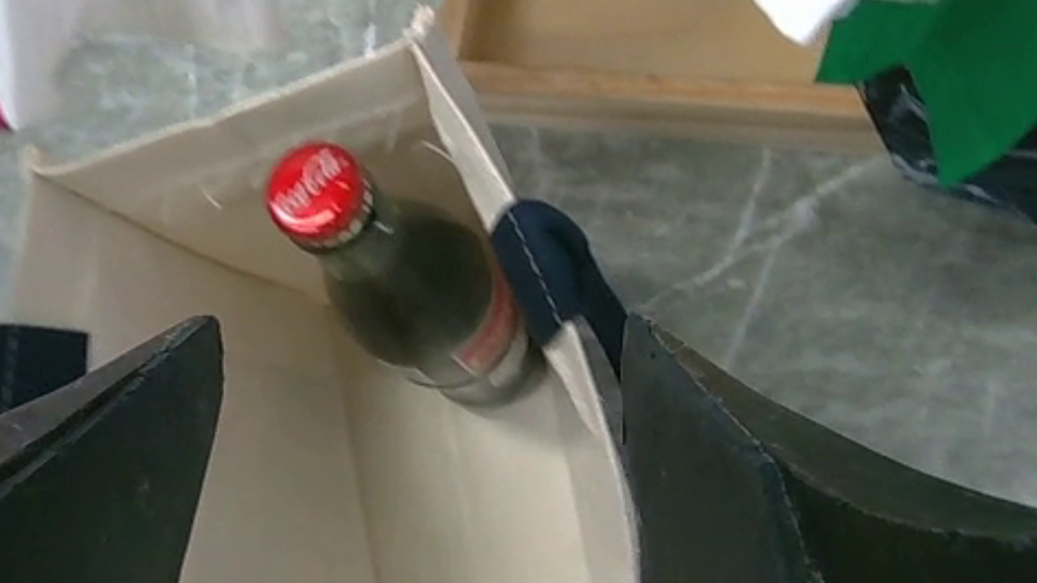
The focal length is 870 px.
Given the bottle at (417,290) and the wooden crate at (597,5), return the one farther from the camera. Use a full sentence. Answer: Comparing how far the bottle at (417,290) and the wooden crate at (597,5) are from the camera, the farther is the wooden crate.
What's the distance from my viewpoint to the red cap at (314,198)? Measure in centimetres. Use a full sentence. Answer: The estimated depth of the red cap at (314,198) from the camera is 22.3 centimetres.
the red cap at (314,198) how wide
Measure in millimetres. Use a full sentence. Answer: To fit around the red cap at (314,198), the fingers should spread 25 millimetres.
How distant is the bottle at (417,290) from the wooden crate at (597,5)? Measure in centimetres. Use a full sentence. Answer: A string stretched from the wooden crate at (597,5) to the bottle at (417,290) would measure 31.6 centimetres.
